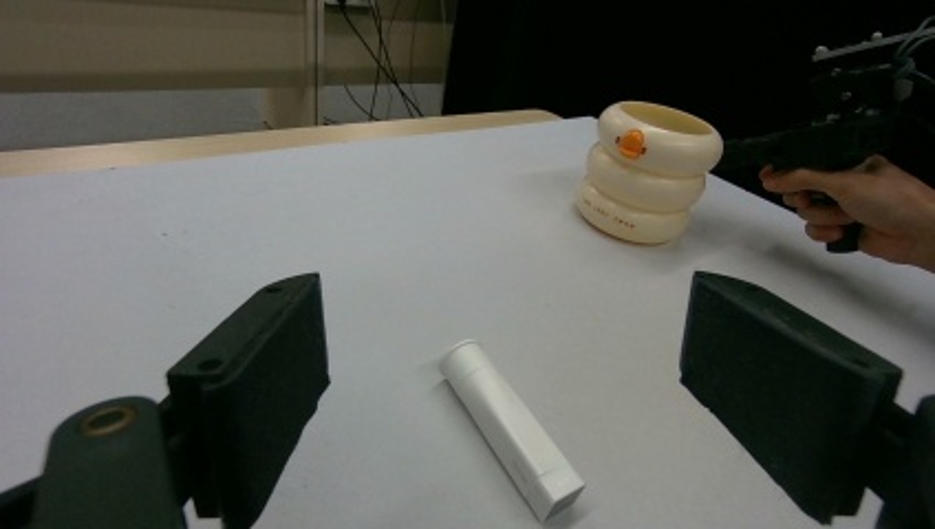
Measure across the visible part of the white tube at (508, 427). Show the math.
Actual span ≈ 2.4 cm
Edge pixels: (488, 443), (531, 411)
Span in the image = √((531 − 488)² + (443 − 411)²) = 54 px
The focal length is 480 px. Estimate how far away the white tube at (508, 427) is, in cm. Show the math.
Distance from the camera = focal length × actual span ÷ span in the image = 480 × 2.4 ÷ 54 = 21.3 cm
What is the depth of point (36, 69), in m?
1.258
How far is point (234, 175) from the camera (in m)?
0.401
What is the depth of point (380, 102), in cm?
191.3
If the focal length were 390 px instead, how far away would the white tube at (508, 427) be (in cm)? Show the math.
Distance from the camera = focal length × actual span ÷ span in the image = 390 × 2.4 ÷ 54 = 17.3 cm
